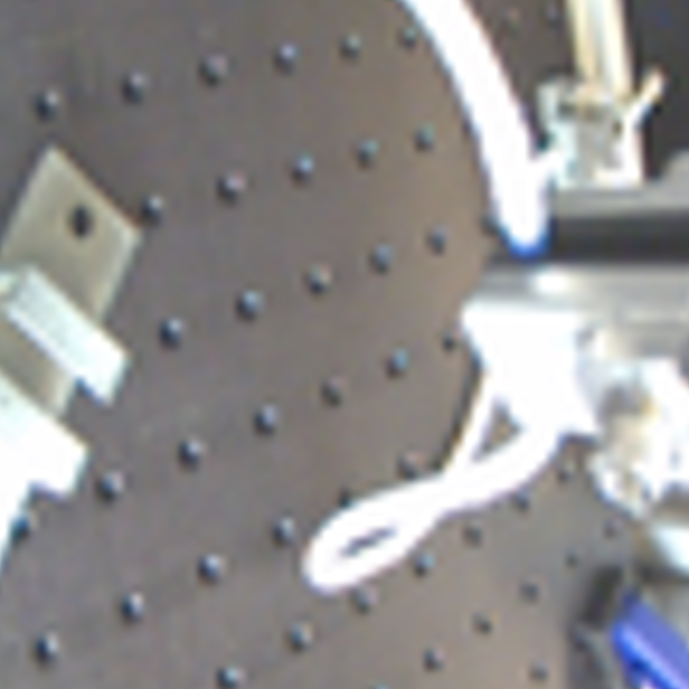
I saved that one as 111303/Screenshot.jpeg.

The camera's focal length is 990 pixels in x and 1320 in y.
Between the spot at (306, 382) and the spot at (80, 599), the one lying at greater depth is the spot at (306, 382).
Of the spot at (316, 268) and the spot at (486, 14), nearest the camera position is the spot at (316, 268).
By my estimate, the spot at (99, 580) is 242 mm from the camera.
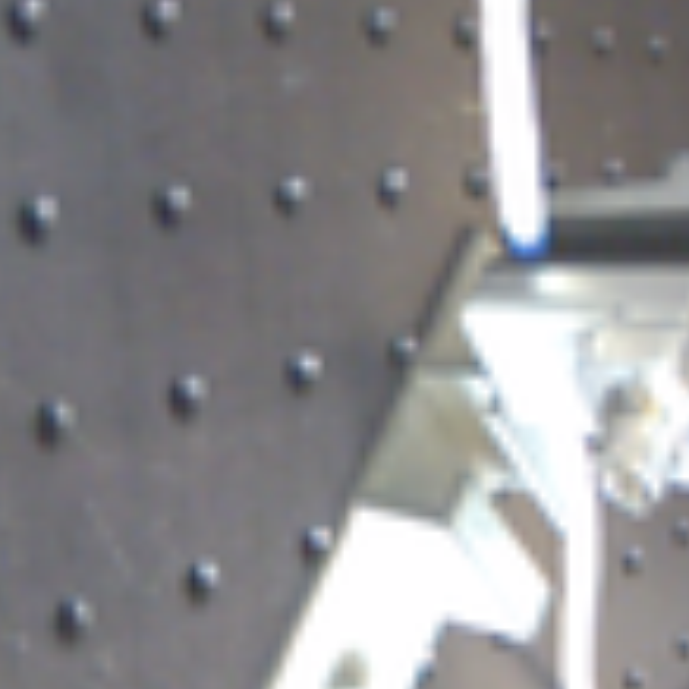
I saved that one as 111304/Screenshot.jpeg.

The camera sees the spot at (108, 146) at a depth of 158 mm.
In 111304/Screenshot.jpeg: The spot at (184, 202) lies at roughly 168 mm from the camera.
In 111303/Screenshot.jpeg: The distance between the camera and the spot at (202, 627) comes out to 261 mm.
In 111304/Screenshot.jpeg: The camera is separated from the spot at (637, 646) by 247 mm.
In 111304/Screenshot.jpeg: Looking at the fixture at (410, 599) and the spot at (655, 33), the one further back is the spot at (655, 33).
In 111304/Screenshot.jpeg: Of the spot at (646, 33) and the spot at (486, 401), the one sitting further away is the spot at (646, 33).
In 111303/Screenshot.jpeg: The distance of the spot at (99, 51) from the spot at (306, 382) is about 91 mm.
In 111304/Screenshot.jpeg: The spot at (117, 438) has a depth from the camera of 159 mm.
